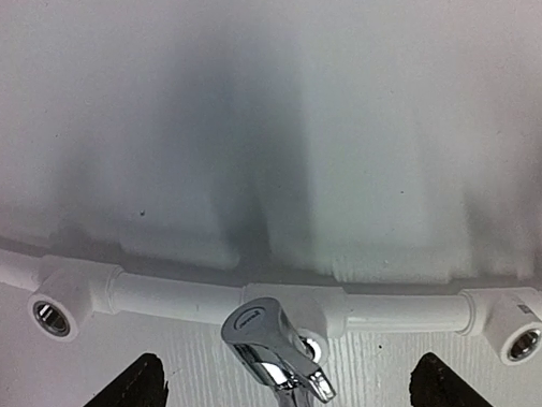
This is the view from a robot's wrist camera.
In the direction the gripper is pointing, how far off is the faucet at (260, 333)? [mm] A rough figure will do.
41 millimetres in the pointing direction.
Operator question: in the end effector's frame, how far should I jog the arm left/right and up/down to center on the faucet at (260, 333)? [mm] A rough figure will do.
Shift 14 millimetres to the left and 29 millimetres down.
